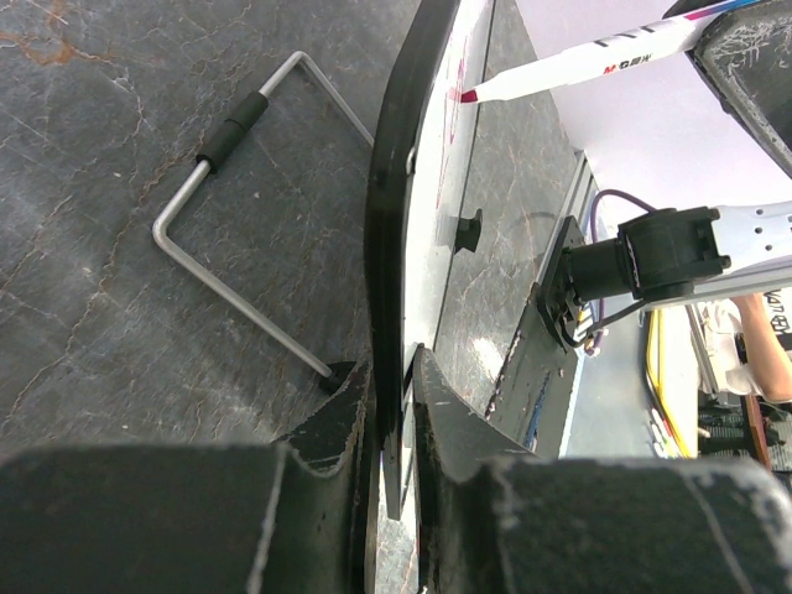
### whats the distance to the marker at (634, 48) from the gripper fingers
11.6 centimeters

